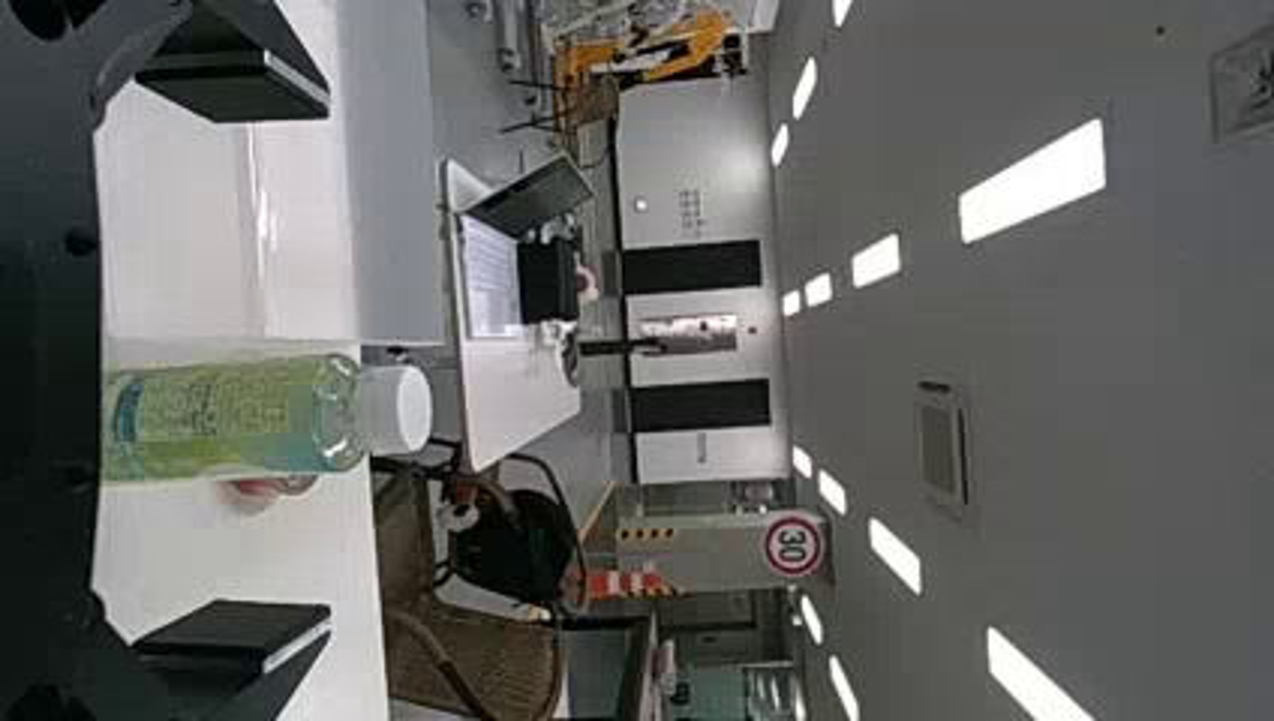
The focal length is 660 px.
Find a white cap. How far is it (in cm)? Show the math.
Pixel: (395, 398)
Opposite edges: (393, 368), (393, 455)
Size in pixels = 455 − 368 = 87 px
Physical size ≈ 3.8 cm
Distance from the camera = focal length × physical size / size in pixels = 660 × 3.8 / 87 = 28.8 cm
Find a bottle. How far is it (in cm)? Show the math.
Pixel: (289, 416)
Opposite edges: (263, 361), (269, 472)
Size in pixels = √((269 − 263)² + (472 − 361)²) = 111 px
Physical size ≈ 4.8 cm
Distance from the camera = focal length × physical size / size in pixels = 660 × 4.8 / 111 = 28.5 cm
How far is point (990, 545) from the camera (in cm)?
339.0
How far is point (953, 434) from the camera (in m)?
3.73
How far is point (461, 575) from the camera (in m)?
1.76
